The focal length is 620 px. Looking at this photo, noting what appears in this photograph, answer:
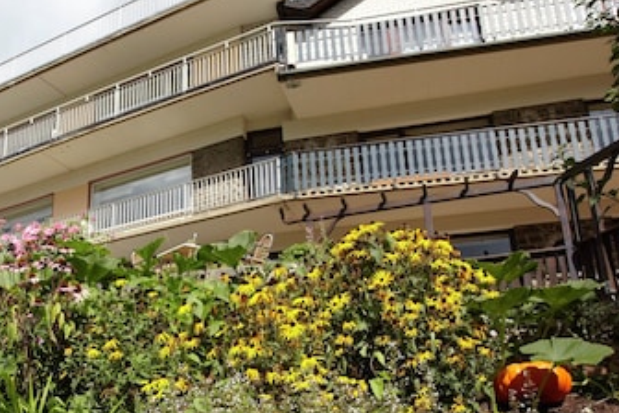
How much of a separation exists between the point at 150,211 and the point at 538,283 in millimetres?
8768

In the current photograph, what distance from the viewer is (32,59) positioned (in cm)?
1723

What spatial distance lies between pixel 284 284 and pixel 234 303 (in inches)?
13.0

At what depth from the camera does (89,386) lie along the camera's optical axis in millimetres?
3445

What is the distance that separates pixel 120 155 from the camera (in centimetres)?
1552

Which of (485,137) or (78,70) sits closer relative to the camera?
(485,137)

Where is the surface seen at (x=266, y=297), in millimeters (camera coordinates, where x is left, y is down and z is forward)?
(267, 533, 3604)

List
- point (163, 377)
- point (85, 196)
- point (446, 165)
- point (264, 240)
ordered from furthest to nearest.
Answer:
1. point (85, 196)
2. point (446, 165)
3. point (264, 240)
4. point (163, 377)

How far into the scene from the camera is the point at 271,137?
14237 mm

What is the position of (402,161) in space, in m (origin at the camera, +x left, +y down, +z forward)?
(-1.65, -0.82, 12.83)

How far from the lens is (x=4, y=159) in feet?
51.0

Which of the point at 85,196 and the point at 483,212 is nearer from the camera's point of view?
the point at 483,212

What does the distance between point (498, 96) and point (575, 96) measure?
1337 millimetres

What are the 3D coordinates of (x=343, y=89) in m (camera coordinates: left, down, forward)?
(-0.54, -2.32, 13.32)

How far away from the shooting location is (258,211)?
41.3 feet

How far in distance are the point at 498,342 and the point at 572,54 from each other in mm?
10615

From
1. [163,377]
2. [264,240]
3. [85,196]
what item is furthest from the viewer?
[85,196]

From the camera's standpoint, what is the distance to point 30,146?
15.4 metres

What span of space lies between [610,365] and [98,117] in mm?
13071

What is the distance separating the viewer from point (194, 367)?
11.8ft

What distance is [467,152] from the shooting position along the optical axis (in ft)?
42.0

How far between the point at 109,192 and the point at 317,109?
580 cm

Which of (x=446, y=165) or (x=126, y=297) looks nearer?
(x=126, y=297)
